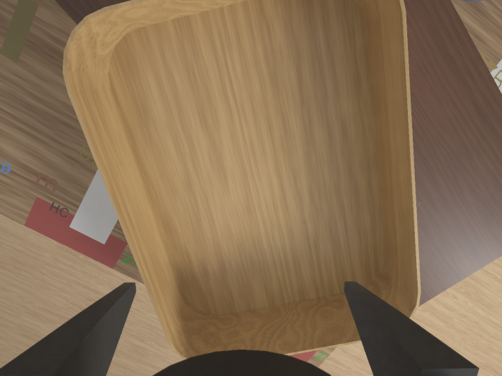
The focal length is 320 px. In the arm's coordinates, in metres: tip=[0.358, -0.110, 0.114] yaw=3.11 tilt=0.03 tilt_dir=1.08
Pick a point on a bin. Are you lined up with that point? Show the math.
Bin: pixel (254, 161)
Where the gripper would land: (244, 176)
Gap right in the picture ~ 0.010 m
Gap up in the picture ~ 0.014 m
Picture right, in the arm's axes = (cos(yaw), sin(yaw)) = (cos(3.11), sin(3.11)) = (-1.000, 0.032)
Picture up, in the arm's axes = (-sin(yaw), cos(yaw)) = (-0.032, -1.000)
Move = gap right * picture right + gap up * picture up = 0.010 * (-1.000, 0.032) + 0.014 * (-0.032, -1.000) = (-0.010, -0.014) m
Goal = tip + move = (0.358, -0.110) + (-0.010, -0.014) = (0.348, -0.124) m
Distance to move = sqrt((-0.010)**2 + (-0.014)**2) = 0.017 m
Lined up (within 0.02 m)? 0.017 < 0.02, so yes
